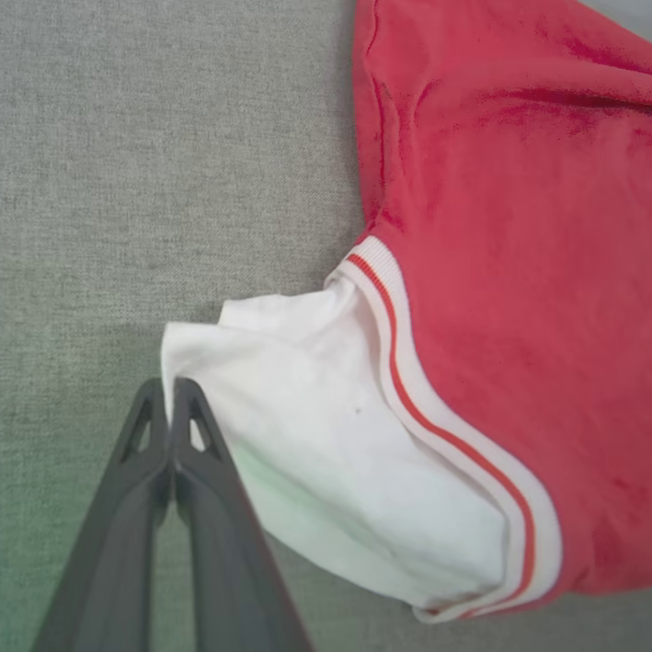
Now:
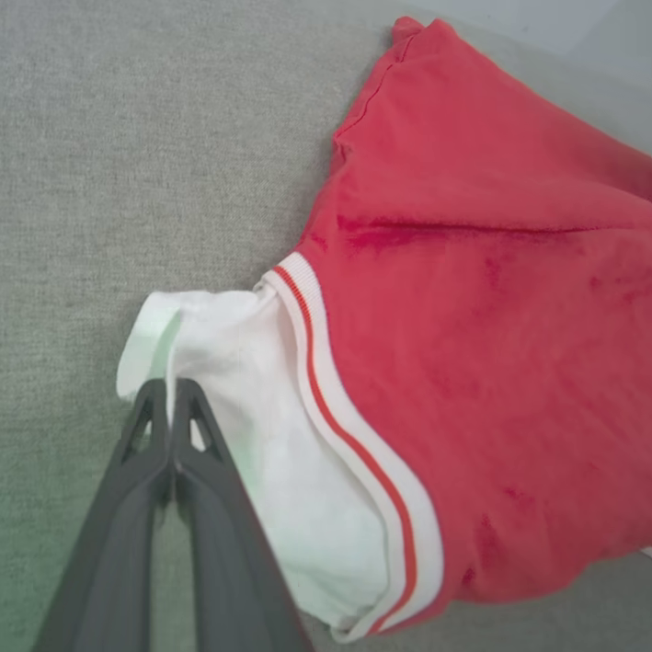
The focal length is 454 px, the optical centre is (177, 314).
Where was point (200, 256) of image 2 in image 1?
[285, 218]
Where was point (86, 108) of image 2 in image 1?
[162, 59]
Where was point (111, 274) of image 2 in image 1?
[194, 236]
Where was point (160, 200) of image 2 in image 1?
[242, 158]
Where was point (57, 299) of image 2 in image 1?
[139, 261]
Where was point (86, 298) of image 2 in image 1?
[169, 260]
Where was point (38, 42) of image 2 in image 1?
out of view
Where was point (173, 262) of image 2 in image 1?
[258, 225]
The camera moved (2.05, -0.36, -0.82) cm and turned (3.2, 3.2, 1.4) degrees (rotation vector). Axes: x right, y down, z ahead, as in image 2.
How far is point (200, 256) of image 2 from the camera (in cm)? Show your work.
In image 1: (285, 218)
Lens distortion: small
Without the rotation = (285, 218) rotated by (-3.2, -3.2, -1.4) degrees = (256, 243)
Shift in x = 256 - 200 = 56 px
Pixels from centre = 256 - 177 = 79 px
Depth = (focal length * move right - pixels from centre * move ahead) / shift = (454 * 2.05 - 79 * (-0.82)) / 56 = (930.7 - (-64.78)) / 56 = 995.48 / 56 = 17.8 cm
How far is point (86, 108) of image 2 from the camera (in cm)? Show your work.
In image 1: (162, 59)
Lens distortion: small
Without the rotation = (162, 59) rotated by (-3.2, -3.2, -1.4) degrees = (132, 91)
Shift in x = 132 - 86 = 46 px
Pixels from centre = 132 - 177 = -45 px
Depth = (focal length * move right - pixels from centre * move ahead) / shift = (454 * 2.05 - (-45) * (-0.82)) / 46 = (930.7 - 36.9) / 46 = 893.8 / 46 = 19.4 cm
